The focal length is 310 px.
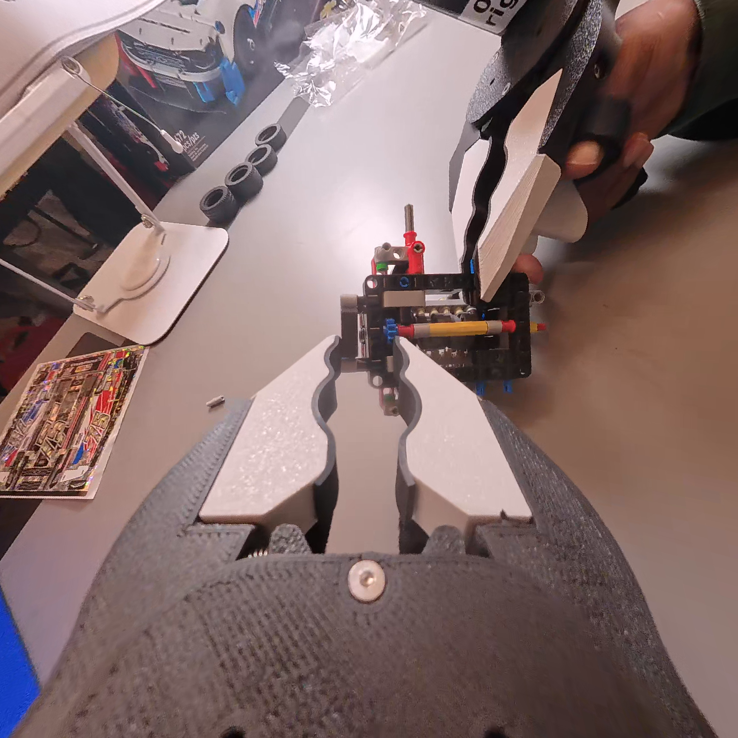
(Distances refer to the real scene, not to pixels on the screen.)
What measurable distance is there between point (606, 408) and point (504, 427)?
0.135 meters

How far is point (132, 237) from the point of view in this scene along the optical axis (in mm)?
454

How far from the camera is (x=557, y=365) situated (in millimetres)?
195

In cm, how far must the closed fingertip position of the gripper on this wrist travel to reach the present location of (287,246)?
23.5

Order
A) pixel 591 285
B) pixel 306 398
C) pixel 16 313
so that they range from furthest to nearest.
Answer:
pixel 16 313, pixel 591 285, pixel 306 398

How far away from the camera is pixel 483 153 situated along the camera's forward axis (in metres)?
0.175

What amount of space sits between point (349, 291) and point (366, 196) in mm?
122

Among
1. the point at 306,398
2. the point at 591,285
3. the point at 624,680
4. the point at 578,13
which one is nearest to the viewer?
the point at 624,680

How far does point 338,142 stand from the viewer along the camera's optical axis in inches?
15.10

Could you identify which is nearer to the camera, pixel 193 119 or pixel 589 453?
pixel 589 453

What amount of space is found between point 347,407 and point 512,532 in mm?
177

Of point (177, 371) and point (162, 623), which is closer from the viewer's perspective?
point (162, 623)

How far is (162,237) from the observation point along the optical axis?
16.56 inches

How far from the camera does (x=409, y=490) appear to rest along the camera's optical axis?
71mm

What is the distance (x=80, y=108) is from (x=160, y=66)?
0.643ft

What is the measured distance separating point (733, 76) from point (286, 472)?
0.301m

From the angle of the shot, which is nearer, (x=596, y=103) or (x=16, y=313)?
(x=596, y=103)

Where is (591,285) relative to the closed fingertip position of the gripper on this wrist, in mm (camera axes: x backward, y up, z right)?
(-56, 42, 150)

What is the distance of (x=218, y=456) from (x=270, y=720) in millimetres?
50

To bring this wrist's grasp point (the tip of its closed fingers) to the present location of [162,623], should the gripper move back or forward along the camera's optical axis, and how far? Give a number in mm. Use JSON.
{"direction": "back", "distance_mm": 107}

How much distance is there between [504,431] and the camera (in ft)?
0.276

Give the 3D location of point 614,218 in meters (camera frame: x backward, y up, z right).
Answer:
(-0.223, 0.108, 0.177)

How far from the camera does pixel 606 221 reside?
0.223 m

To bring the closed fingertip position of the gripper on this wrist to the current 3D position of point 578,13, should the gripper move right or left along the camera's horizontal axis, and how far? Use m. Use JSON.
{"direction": "right", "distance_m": 0.092}

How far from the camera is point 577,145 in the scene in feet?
0.466

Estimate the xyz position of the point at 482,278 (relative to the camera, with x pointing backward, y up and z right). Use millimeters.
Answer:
(-155, 45, 57)

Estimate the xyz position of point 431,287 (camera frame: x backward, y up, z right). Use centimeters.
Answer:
(-15.8, 4.2, 3.2)
